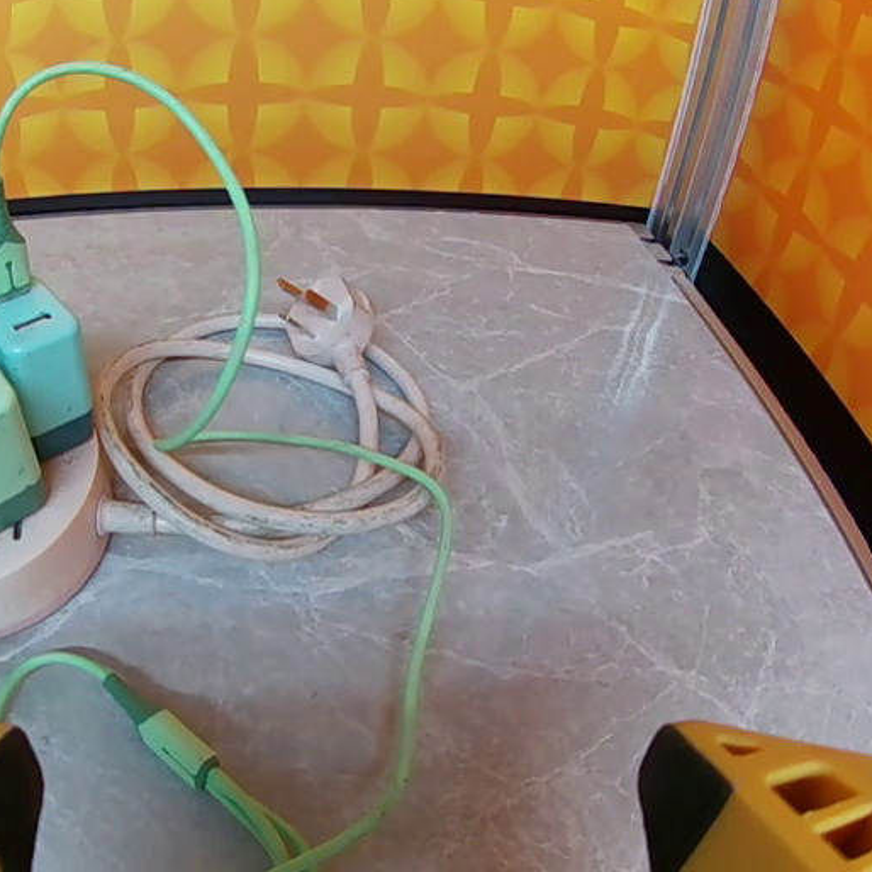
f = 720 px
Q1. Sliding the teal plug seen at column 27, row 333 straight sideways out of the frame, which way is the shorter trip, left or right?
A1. left

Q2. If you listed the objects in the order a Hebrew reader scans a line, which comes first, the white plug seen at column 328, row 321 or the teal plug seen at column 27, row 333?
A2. the white plug

